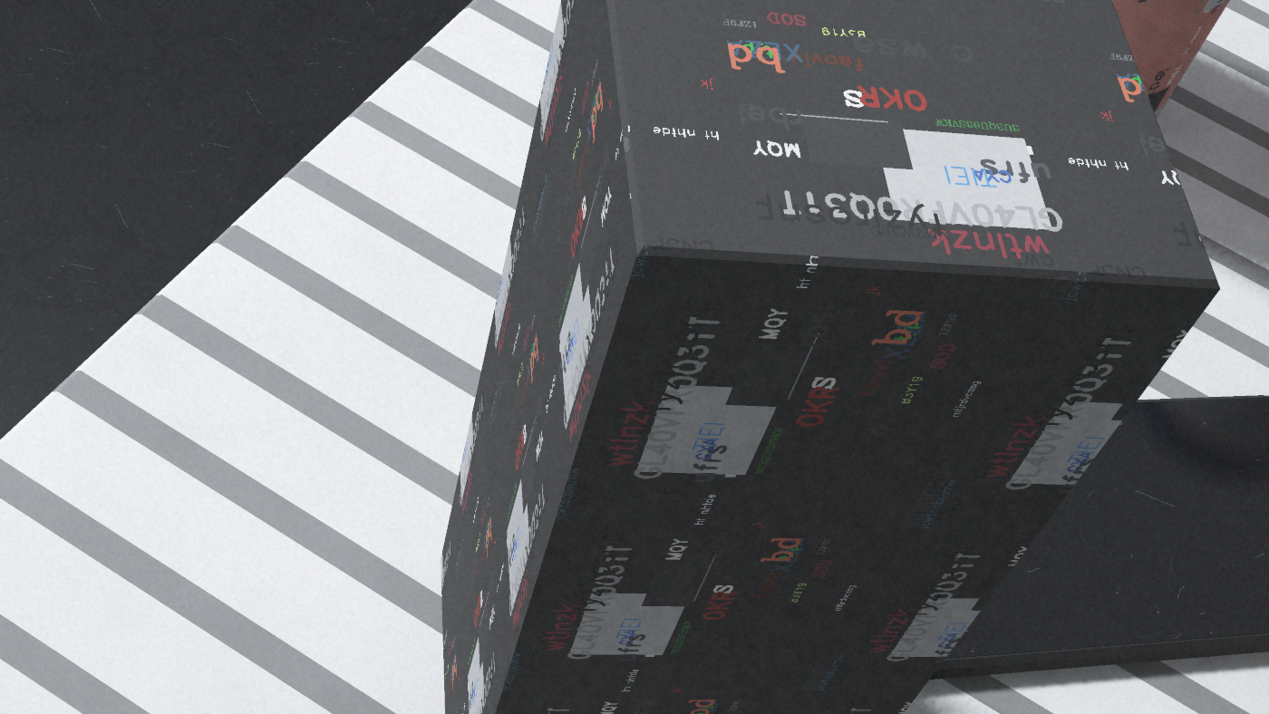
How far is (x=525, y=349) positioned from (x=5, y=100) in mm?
1550

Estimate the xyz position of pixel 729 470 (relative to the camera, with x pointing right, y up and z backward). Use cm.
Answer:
(1.3, -1.6, -23.8)

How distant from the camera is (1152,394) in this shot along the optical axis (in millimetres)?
468

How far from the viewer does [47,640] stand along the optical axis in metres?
0.363

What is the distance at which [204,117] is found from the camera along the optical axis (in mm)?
1723

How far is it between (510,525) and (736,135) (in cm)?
9.9

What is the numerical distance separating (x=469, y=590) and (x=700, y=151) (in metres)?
0.153

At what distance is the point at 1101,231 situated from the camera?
8.46 inches

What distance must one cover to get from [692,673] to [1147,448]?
202mm

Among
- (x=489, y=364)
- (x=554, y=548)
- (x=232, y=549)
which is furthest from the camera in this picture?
(x=232, y=549)

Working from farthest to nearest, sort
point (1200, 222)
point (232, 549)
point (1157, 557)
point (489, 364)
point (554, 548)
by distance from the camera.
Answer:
1. point (1200, 222)
2. point (1157, 557)
3. point (232, 549)
4. point (489, 364)
5. point (554, 548)

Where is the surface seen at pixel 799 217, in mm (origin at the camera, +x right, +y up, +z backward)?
(20, 17, -206)

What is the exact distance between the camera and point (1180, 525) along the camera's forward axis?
43.2 cm

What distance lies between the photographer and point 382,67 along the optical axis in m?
1.815

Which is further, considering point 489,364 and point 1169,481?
point 1169,481

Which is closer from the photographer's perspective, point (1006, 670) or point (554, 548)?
point (554, 548)

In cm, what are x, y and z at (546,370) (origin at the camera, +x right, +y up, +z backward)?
(-1.3, -0.2, -25.8)

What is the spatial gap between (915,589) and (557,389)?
2.72 inches

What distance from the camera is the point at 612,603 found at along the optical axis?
0.266 metres

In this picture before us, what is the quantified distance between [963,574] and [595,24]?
105 mm

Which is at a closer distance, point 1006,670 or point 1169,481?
point 1006,670

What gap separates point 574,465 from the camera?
0.766ft

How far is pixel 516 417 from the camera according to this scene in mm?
286
